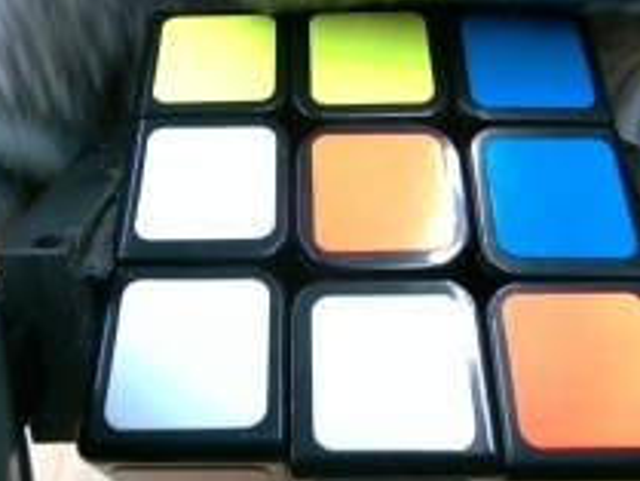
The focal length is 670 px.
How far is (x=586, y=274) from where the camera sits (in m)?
0.077

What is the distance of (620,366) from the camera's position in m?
0.071

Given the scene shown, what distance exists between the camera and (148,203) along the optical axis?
0.082 m

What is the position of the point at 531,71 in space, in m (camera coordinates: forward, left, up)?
(0.090, -0.029, 0.023)

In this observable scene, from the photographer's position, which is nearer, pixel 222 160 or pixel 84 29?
pixel 222 160

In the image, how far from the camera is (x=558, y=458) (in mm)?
68

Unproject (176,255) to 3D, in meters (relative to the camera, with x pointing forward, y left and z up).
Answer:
(0.079, 0.017, -0.002)

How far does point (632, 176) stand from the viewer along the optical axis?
3.29 inches

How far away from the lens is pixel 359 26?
0.095 metres

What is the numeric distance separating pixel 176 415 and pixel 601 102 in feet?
0.218

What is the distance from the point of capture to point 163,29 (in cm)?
9.5

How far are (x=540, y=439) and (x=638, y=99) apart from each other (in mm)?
76

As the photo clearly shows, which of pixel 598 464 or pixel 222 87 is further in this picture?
pixel 222 87

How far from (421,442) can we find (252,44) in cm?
5.8

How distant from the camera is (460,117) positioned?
0.288 ft

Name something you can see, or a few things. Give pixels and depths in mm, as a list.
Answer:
- rigid puzzle cube [384,234]: 80 mm

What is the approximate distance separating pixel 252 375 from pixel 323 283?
13 millimetres
